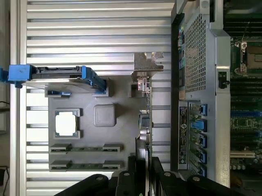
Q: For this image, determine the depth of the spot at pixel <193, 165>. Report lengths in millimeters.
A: Close to 304 mm.
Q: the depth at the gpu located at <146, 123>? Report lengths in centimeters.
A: Close to 13.5 cm.
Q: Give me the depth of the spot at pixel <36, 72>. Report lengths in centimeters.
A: That's 20.3 cm.
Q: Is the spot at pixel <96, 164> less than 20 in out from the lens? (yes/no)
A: Yes
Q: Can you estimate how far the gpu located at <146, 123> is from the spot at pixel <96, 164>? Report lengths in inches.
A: About 10.1 in, straight-line.
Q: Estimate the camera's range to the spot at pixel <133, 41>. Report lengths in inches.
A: 14.2 in or so.
